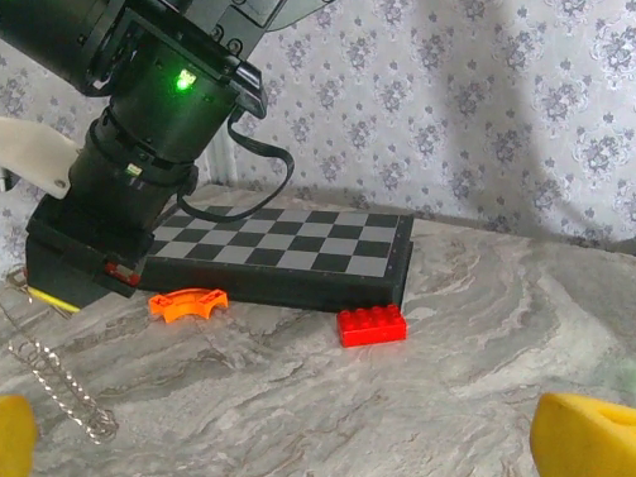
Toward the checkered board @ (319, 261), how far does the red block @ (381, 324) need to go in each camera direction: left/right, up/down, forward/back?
Left 2.1 in, up 2.3 in, forward 3.1 in

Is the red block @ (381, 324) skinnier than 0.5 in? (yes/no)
No

